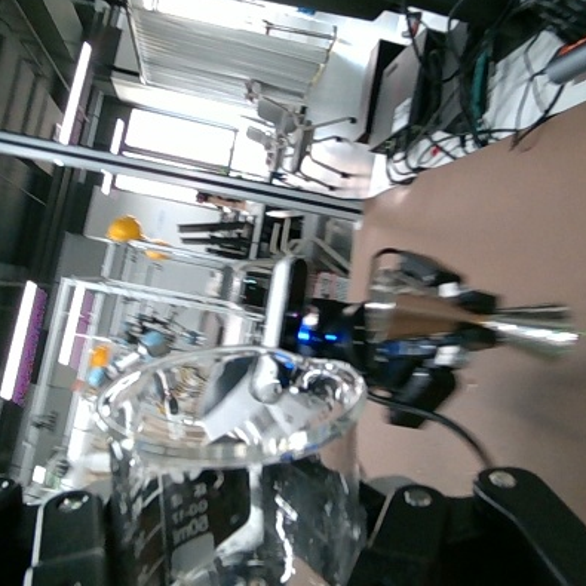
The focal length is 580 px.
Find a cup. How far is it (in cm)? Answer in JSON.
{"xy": [282, 422], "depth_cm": 12.9}
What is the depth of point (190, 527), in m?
0.101
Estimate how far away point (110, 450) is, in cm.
10.8
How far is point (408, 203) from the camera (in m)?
1.043
